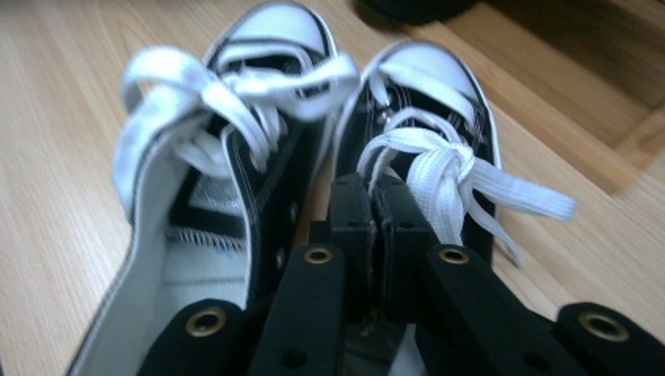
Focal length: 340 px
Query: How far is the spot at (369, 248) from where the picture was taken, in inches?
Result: Approximately 3 inches.
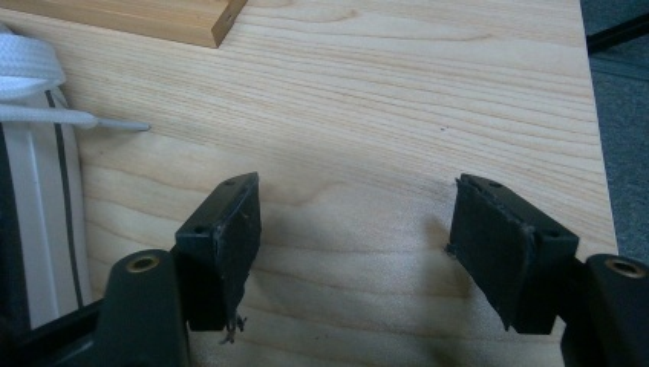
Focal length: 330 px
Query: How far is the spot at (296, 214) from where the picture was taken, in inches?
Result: Approximately 4 inches.
